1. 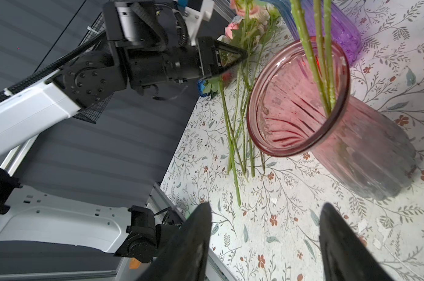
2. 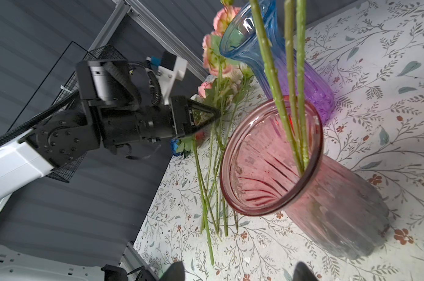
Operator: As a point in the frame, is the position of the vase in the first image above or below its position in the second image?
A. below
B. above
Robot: B
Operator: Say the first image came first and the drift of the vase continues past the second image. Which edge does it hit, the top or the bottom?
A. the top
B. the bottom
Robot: B
